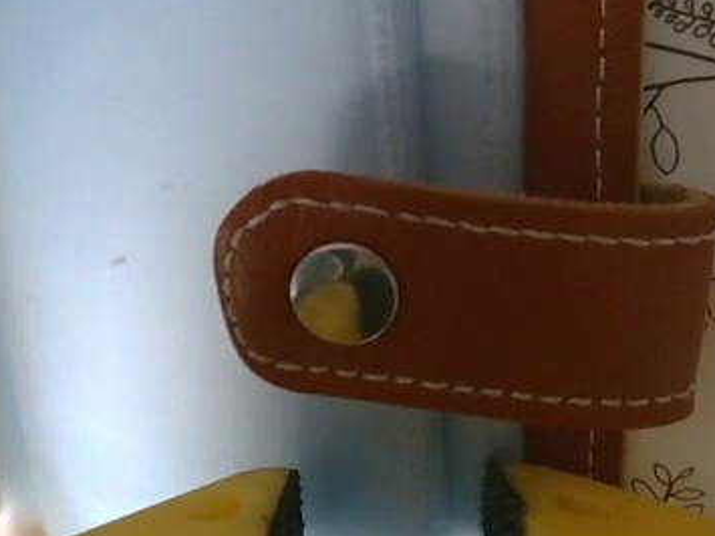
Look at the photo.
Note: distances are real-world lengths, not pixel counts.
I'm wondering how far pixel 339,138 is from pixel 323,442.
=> 36 mm
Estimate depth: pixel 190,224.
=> 88 mm
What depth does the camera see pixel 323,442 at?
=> 94 mm
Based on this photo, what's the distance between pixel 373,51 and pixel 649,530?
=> 52 mm
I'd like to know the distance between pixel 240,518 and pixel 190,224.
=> 32 mm
